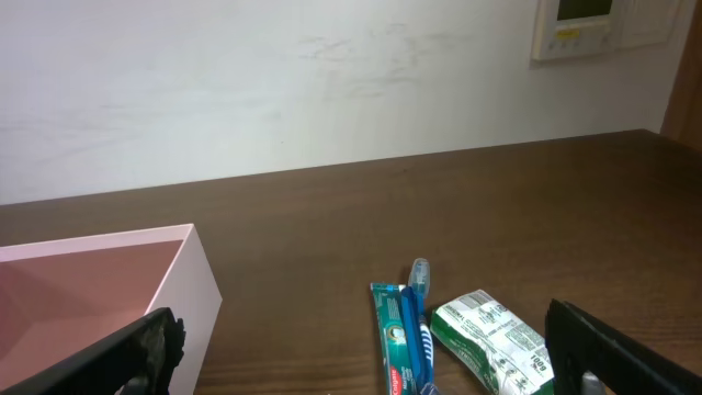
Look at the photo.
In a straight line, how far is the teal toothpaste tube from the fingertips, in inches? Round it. 10
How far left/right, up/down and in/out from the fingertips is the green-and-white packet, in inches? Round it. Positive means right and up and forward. [4, -5, 4]
